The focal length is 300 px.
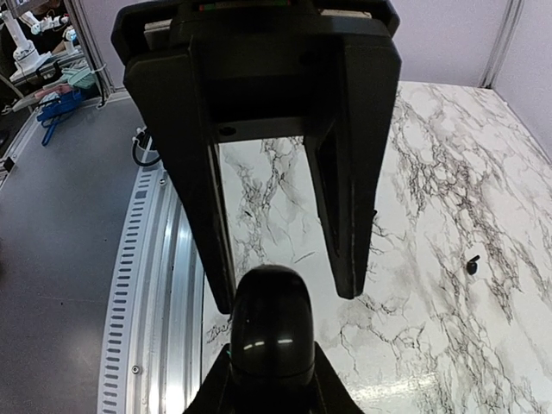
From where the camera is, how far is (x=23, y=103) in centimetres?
95.4

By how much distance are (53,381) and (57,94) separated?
706 mm

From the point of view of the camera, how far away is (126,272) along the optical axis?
0.352m

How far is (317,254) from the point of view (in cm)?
35.7

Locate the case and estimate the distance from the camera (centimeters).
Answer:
(271, 328), 6.8 centimeters

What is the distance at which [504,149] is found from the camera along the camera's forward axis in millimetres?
459

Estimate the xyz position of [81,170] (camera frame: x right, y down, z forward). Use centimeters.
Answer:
(-34.6, -6.4, 47.4)

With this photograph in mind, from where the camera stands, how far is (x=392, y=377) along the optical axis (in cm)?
26.1

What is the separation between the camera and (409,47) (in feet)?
1.960

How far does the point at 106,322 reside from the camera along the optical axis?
0.312 metres

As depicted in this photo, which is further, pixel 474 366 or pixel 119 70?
pixel 119 70

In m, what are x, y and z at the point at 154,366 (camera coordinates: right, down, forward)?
(-0.126, 0.179, 0.281)

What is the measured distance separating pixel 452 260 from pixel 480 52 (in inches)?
25.10

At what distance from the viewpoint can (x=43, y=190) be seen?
1.482 ft

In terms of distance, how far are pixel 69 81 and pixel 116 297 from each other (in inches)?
24.61

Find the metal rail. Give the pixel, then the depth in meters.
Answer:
(142, 285), 0.342 meters

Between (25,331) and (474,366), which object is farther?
(25,331)

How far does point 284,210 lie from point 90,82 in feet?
1.944

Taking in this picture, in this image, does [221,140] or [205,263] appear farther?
[221,140]
